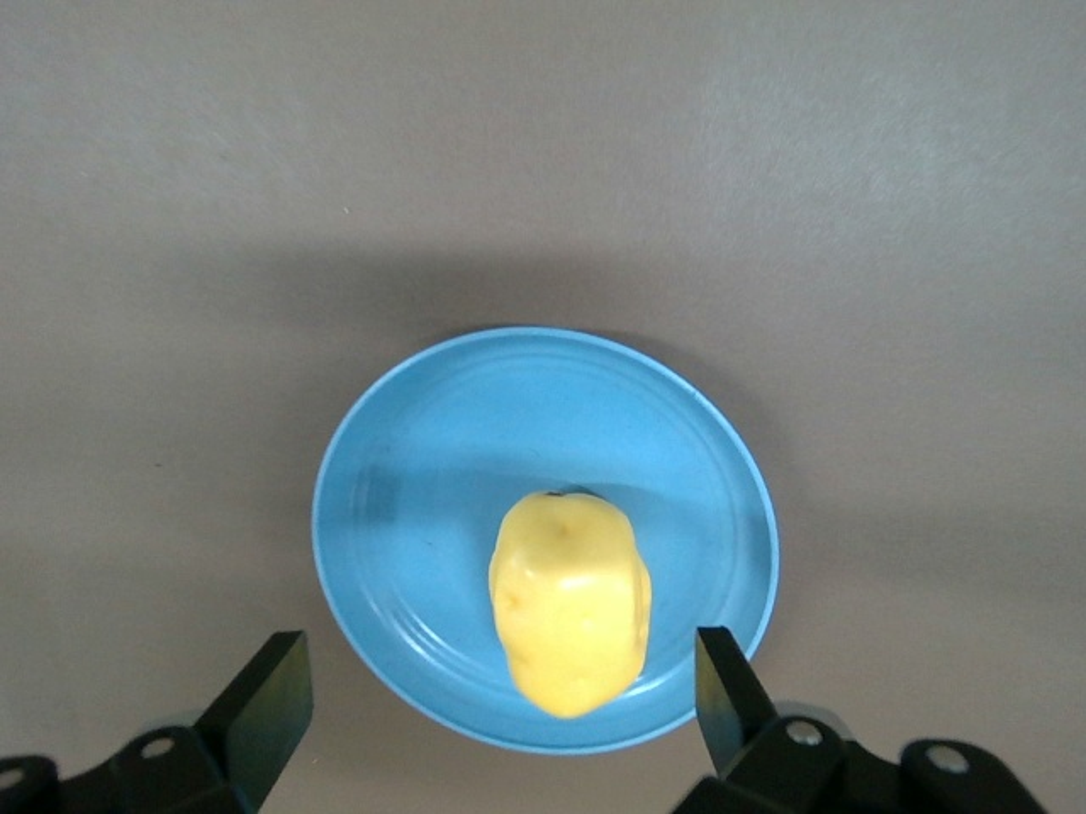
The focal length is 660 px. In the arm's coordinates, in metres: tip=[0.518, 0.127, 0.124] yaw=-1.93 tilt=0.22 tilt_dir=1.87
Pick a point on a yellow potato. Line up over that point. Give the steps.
Yellow potato: pixel (570, 589)
Spot straight below the gripper: (569, 476)
Error right in the picture: about 0.007 m
Error up in the picture: about -0.027 m
Picture right, in the arm's axes = (cos(yaw), sin(yaw)) = (cos(-1.93), sin(-1.93)) = (-0.352, -0.936)
Picture up, in the arm's axes = (-sin(yaw), cos(yaw)) = (0.936, -0.352)
Move = error right * picture right + error up * picture up = 0.007 * (-0.352, -0.936) + (-0.027) * (0.936, -0.352) = (-0.028, 0.003) m
Target = tip + move = (0.518, 0.127) + (-0.028, 0.003) = (0.490, 0.130) m
Distance to move = sqrt((-0.028)^2 + 0.003^2) = 0.028 m
Lined up before moving (within 0.02 m)? 0.028 >= 0.02, so no
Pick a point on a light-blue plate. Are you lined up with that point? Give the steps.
Light-blue plate: pixel (503, 414)
Spot straight below the gripper: (569, 476)
Error right in the picture: about -0.027 m
Error up in the picture: about 0.027 m
Picture right, in the arm's axes = (cos(yaw), sin(yaw)) = (cos(-1.93), sin(-1.93)) = (-0.352, -0.936)
Picture up, in the arm's axes = (-sin(yaw), cos(yaw)) = (0.936, -0.352)
Move = error right * picture right + error up * picture up = -0.027 * (-0.352, -0.936) + 0.027 * (0.936, -0.352) = (0.035, 0.016) m
Target = tip + move = (0.518, 0.127) + (0.035, 0.016) = (0.553, 0.143) m
Distance to move = sqrt(0.035^2 + 0.016^2) = 0.038 m
Lined up (within 0.02 m)? 0.038 >= 0.02, so no
